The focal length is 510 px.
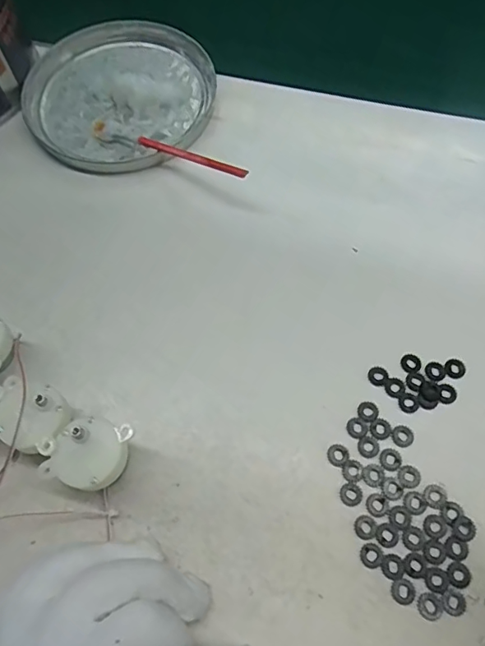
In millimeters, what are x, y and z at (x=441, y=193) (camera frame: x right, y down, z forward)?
(124, -81, 315)

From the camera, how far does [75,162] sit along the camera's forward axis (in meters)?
0.333

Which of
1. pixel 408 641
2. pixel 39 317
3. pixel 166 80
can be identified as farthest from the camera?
pixel 166 80

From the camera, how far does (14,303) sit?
11.09 inches

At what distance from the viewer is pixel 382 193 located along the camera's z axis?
0.315 meters

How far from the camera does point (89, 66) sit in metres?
0.370

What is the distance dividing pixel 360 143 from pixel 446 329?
0.454ft

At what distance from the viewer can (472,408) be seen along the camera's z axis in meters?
0.257

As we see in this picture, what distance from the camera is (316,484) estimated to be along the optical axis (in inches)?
9.66

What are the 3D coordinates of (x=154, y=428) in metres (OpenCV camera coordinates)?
(-0.044, 0.053, 0.255)

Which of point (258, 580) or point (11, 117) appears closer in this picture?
point (258, 580)

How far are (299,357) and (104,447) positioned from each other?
0.109 metres

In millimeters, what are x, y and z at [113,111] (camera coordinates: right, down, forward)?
(-88, -146, 348)

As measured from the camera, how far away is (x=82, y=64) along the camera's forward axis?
0.371 metres

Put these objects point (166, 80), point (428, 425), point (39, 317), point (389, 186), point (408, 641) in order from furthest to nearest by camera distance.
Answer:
point (166, 80)
point (389, 186)
point (39, 317)
point (428, 425)
point (408, 641)

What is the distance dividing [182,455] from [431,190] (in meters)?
0.219

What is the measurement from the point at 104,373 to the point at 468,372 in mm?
192

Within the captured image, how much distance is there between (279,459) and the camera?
250 millimetres

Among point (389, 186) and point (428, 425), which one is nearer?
point (428, 425)

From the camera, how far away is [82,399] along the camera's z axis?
26.5cm

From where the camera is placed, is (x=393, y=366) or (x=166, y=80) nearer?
(x=393, y=366)
